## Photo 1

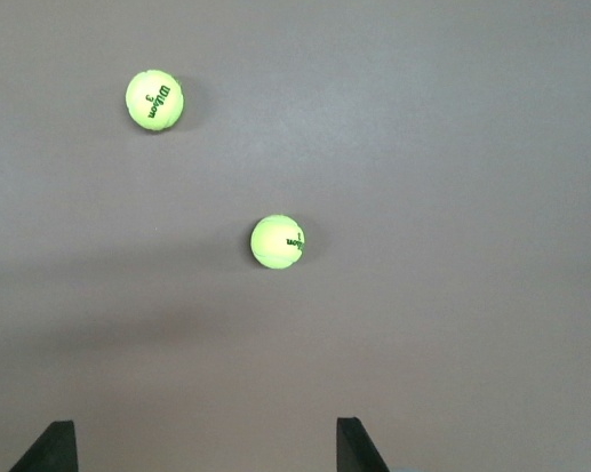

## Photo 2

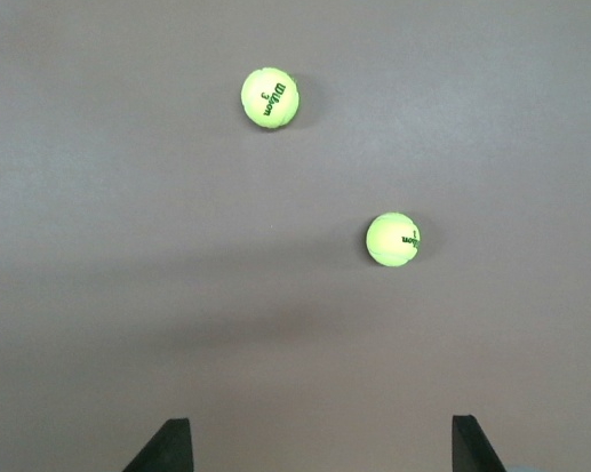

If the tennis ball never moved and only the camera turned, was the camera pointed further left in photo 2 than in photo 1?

yes

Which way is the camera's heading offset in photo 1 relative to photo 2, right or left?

right

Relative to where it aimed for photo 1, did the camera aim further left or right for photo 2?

left

